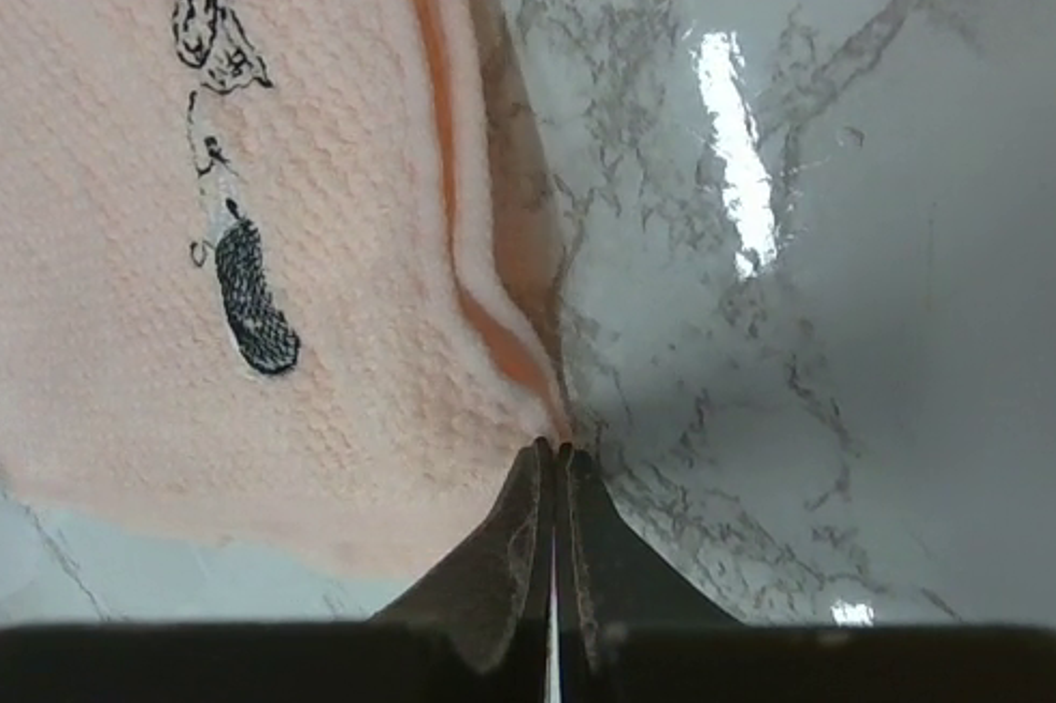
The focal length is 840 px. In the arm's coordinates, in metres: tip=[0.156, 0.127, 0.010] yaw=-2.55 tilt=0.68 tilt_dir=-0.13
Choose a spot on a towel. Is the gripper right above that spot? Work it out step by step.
Towel: pixel (192, 271)
Going straight down, the gripper lands at: (568, 455)
Gap right in the image ~ -0.095 m
Gap up in the image ~ 0.019 m
Image right, in the arm's axes = (cos(yaw), sin(yaw)) = (cos(-2.55), sin(-2.55)) = (-0.830, -0.558)
Image up, in the arm's axes = (-sin(yaw), cos(yaw)) = (0.558, -0.830)
Move = gap right * image right + gap up * image up = -0.095 * (-0.830, -0.558) + 0.019 * (0.558, -0.830) = (0.089, 0.037) m
Target = tip + move = (0.156, 0.127) + (0.089, 0.037) = (0.245, 0.164) m
Distance to move = sqrt(0.089**2 + 0.037**2) = 0.096 m
Lined up (within 0.02 m)? 0.096 >= 0.02, so no
